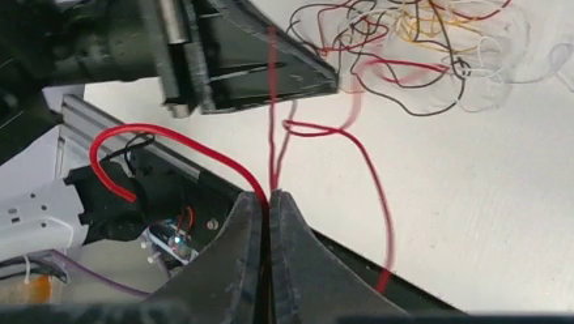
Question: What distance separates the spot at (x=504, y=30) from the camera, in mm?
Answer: The camera is 433 millimeters from the spot at (x=504, y=30).

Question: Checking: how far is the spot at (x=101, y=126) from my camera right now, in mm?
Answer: Its depth is about 833 millimeters.

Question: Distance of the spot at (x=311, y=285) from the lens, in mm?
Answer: Looks like 83 millimeters.

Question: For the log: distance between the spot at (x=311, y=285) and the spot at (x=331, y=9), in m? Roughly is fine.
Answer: The distance is about 0.48 meters.

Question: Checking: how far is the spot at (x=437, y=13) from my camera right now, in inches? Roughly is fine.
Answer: Roughly 18 inches.

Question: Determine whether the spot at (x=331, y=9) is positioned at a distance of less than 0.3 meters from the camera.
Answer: nope

